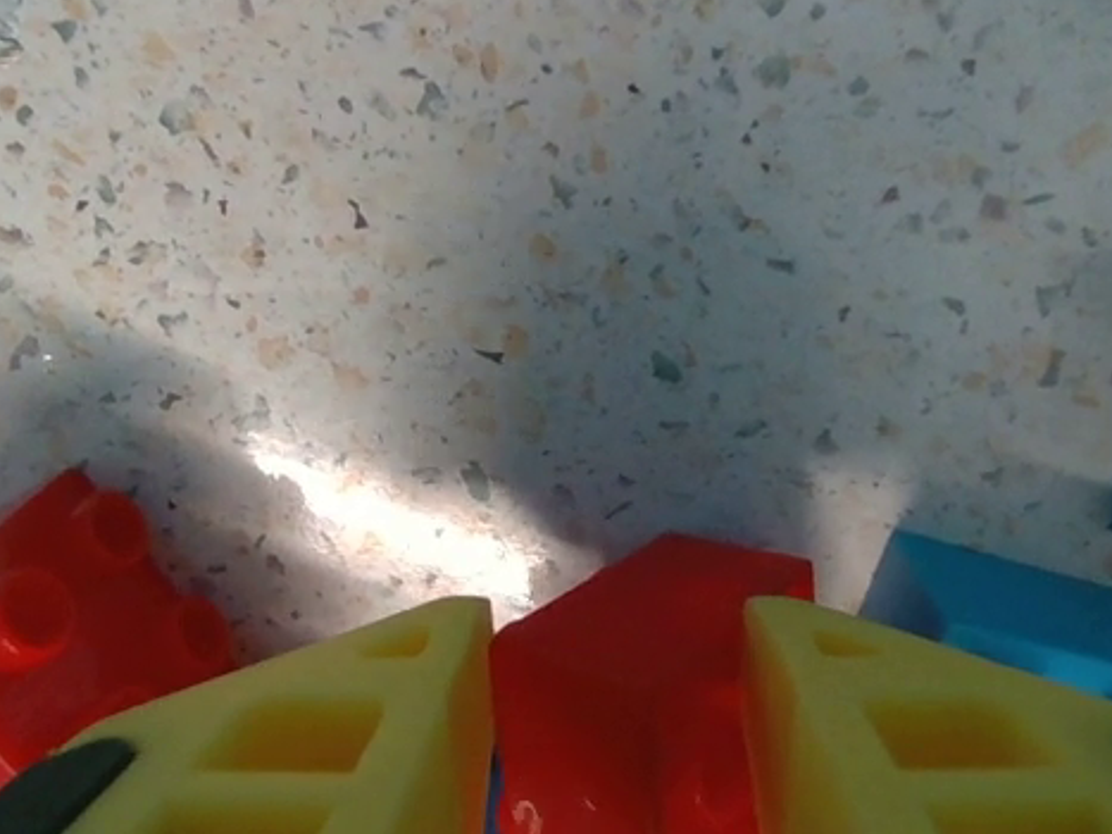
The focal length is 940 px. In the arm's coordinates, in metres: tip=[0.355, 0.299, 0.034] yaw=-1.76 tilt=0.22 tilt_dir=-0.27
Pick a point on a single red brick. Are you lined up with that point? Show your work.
Single red brick: pixel (644, 727)
Where the gripper would land: (617, 641)
Error right in the image ≈ 0.003 m
Error up in the image ≈ -0.004 m
Image right, in the arm's axes = (cos(yaw), sin(yaw)) = (cos(-1.76), sin(-1.76)) = (-0.188, -0.982)
Image up, in the arm's axes = (-sin(yaw), cos(yaw)) = (0.982, -0.188)
Move = error right × image right + error up × image up = 0.003 × (-0.188, -0.982) + (-0.004) × (0.982, -0.188) = (-0.004, -0.002) m
New position = tip + move = (0.355, 0.299) + (-0.004, -0.002) = (0.351, 0.297) m
Distance to move = √((-0.004)² + (-0.002)²) = 0.004 m
Lined up (within 0.02 m)? 0.004 < 0.02, so yes
